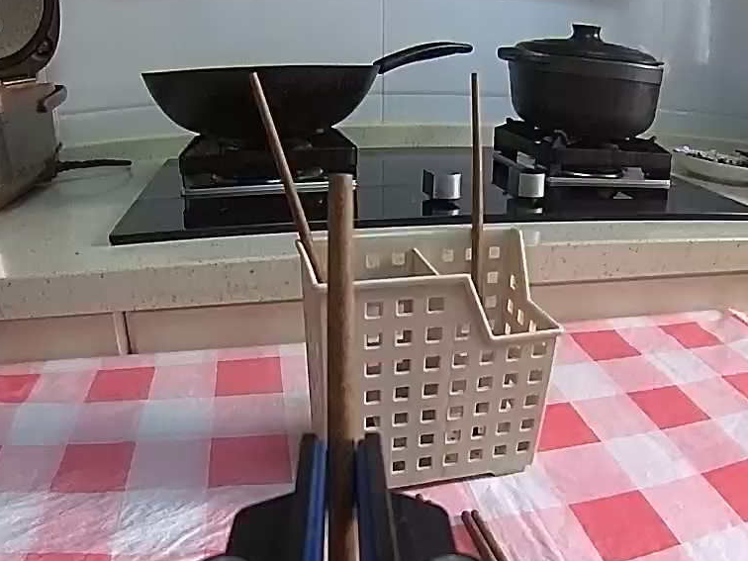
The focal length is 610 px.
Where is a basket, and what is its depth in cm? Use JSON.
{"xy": [451, 393], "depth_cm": 35.5}
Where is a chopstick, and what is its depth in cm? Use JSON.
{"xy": [275, 146], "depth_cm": 36.1}
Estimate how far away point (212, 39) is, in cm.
98.1
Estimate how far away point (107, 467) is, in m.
0.402
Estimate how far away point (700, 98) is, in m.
1.153
